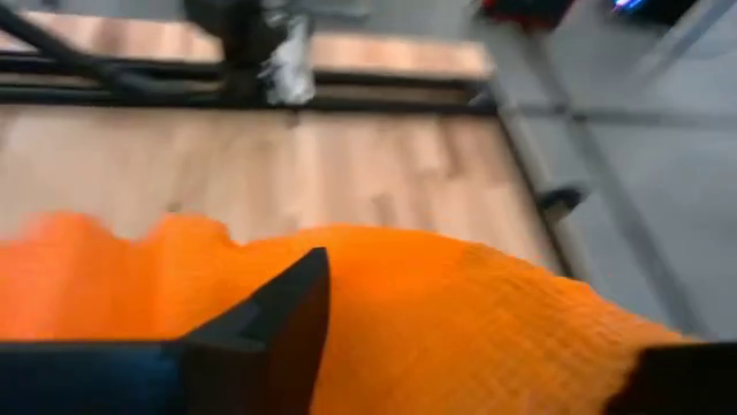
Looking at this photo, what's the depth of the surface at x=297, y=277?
Depth: 83 millimetres.
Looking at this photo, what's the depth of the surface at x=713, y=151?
Depth: 1946 millimetres.
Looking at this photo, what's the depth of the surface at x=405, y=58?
Depth: 617 millimetres.
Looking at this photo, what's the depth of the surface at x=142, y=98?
Depth: 468 millimetres.
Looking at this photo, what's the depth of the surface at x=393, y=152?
Depth: 504 millimetres.
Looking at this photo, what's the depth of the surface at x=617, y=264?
Depth: 1458 millimetres.
